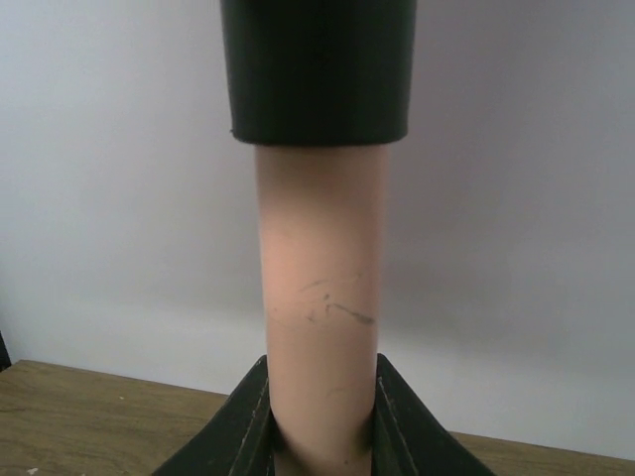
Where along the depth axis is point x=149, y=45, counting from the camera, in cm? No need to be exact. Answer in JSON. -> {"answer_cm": 42}
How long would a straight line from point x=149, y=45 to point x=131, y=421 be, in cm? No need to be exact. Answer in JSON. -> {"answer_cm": 47}
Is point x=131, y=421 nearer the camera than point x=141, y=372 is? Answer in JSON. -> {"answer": true}
